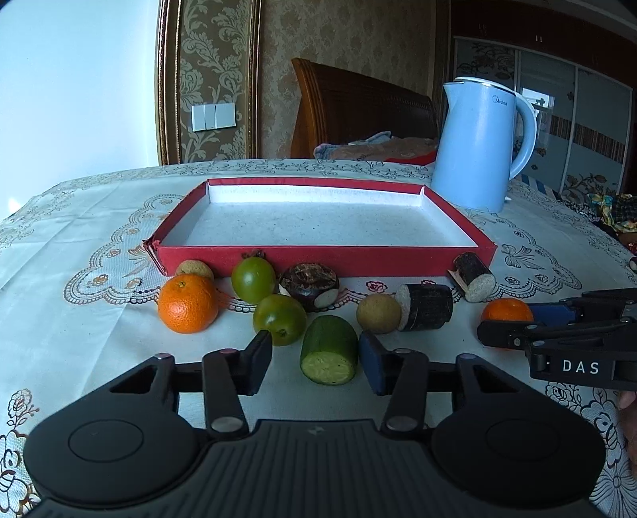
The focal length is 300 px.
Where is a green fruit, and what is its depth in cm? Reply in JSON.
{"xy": [253, 275], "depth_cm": 21.1}
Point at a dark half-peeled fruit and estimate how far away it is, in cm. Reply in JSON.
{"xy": [310, 283], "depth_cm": 21.4}
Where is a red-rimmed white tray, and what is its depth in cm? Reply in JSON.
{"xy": [357, 227], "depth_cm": 34.5}
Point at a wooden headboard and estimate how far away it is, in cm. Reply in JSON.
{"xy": [343, 106], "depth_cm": 132.5}
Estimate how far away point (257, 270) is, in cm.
21.3
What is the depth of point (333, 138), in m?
1.290
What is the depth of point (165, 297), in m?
0.179
